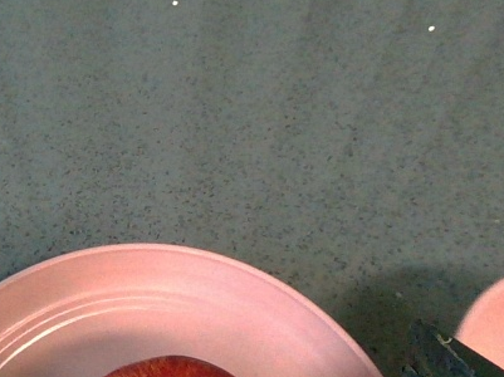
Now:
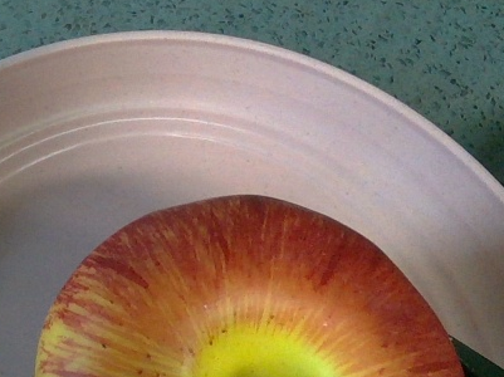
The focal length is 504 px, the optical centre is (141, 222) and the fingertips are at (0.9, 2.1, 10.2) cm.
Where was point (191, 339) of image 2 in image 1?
out of view
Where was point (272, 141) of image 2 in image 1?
[209, 311]
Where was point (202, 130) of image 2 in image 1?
[164, 305]
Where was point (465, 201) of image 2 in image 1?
[332, 349]
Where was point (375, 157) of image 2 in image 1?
[276, 320]
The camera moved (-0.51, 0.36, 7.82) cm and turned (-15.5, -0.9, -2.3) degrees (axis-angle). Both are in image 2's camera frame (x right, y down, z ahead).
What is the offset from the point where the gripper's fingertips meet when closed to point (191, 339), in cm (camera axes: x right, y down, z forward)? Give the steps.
Same point in image 1: out of view, so can't triangulate
Estimated depth ≈ 7.2 cm
Right of the camera = (x − centre x) × depth / focal length = (191 − 141) × 7.2 / 504 = 0.7 cm
Down from the camera = (y − centre y) × depth / focal length = (339 − 222) × 7.2 / 504 = 1.7 cm
From the fingertips = (right, down, depth) − fingertips = (0.7, 1.7, 7.2) − (0.9, 2.1, 10.2) = (-0.2, -0.4, -3.0) cm
Between the fingers? no
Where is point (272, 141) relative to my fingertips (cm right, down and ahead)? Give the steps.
Same point in image 1: (209, 311)
Lens distortion: small
With the camera's turn undone = (209, 311) rotated by (15.5, 0.9, 2.3) degrees = (215, 176)
Shift in x = 215 − 272 = -57 px
Pixels from centre = 215 − 141 = 74 px
Depth = (focal length × move right − pixels from centre × move ahead) / shift = (504 × (-0.51) − 74 × 7.82) / (-57) = (-257.04 − 578.68) / (-57) = -835.72 / (-57) = 14.7 cm
Right of the camera = (x − centre x) × depth / focal length = (272 − 141) × 14.7 / 504 = 3.8 cm
Down from the camera = (y − centre y) × depth / focal length = (141 − 222) × 14.7 / 504 = -2.4 cm
From the fingertips = (right, down, depth) − fingertips = (3.8, -2.4, 14.7) − (0.9, 2.1, 10.2) = (2.9, -4.5, 4.5) cm
Between the fingers? no
